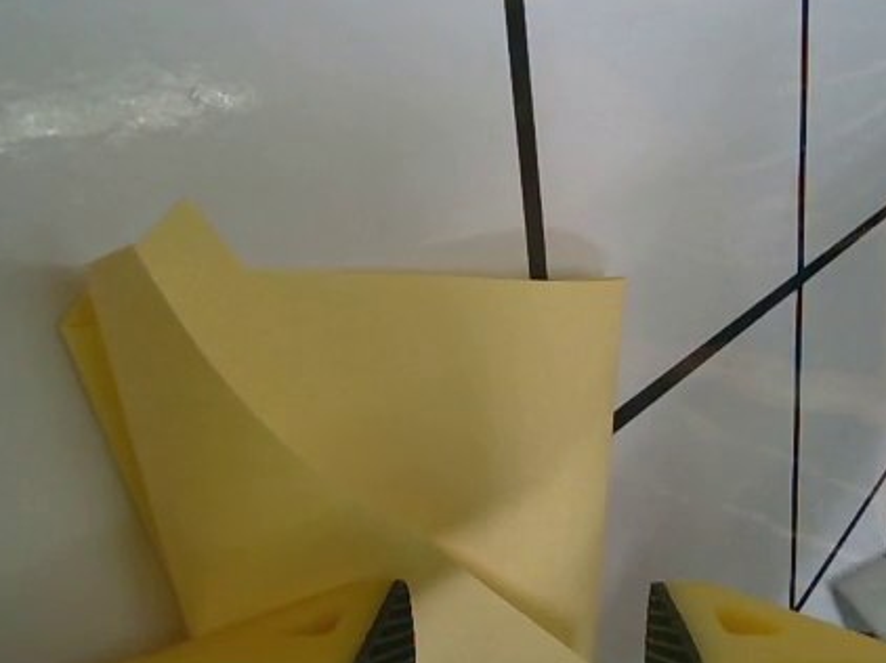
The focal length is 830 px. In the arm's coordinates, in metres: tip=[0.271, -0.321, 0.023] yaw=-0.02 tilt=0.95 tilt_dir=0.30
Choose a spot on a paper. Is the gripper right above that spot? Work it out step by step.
Paper: pixel (318, 431)
Where the gripper would land: (425, 574)
Offset right in the image: about -0.014 m
Offset up in the image: about 0.023 m
Image right, in the arm's axes = (cos(yaw), sin(yaw)) = (cos(-0.02), sin(-0.02)) = (1.000, -0.020)
Image up, in the arm's axes = (-sin(yaw), cos(yaw)) = (0.020, 1.000)
Move = offset right * image right + offset up * image up = -0.014 * (1.000, -0.020) + 0.023 * (0.020, 1.000) = (-0.014, 0.023) m
Target = tip + move = (0.271, -0.321) + (-0.014, 0.023) = (0.257, -0.298) m
Length of the move = sqrt((-0.014)^2 + 0.023^2) = 0.027 m
Lined up (within 0.02 m)? 0.027 >= 0.02, so no
